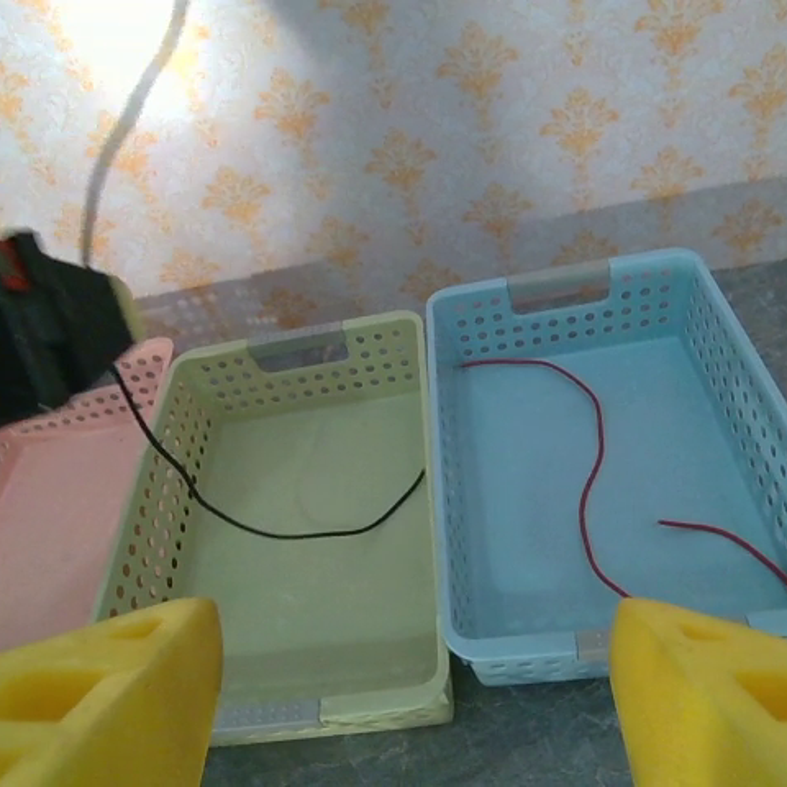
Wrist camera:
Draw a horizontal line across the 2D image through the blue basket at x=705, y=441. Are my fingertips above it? no
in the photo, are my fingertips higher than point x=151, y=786 yes
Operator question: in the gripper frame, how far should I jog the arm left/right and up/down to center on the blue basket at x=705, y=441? right: 209 millimeters / down: 163 millimeters
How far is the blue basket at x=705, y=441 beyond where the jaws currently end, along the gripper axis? approximately 328 millimeters
